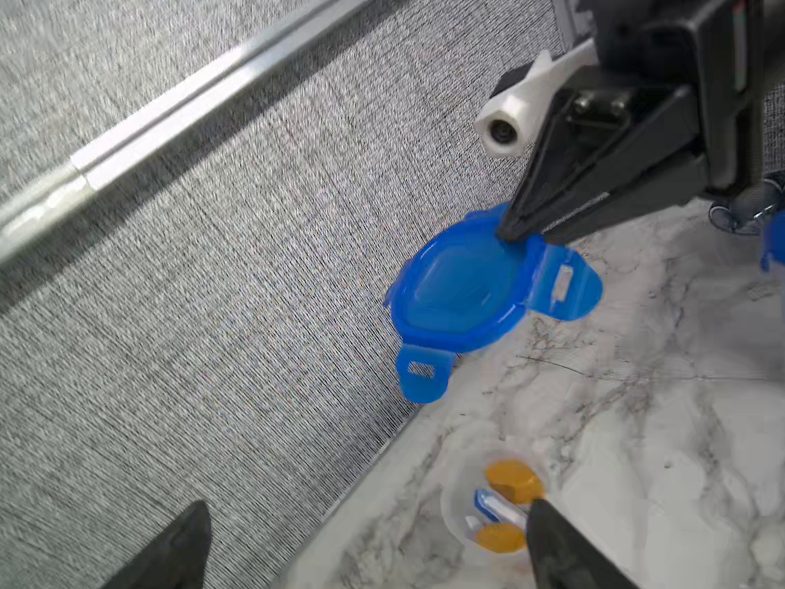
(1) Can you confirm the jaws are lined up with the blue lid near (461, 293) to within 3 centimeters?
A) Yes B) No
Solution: B)
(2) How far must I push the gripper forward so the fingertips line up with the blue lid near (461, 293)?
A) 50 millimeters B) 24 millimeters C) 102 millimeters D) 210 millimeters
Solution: C)
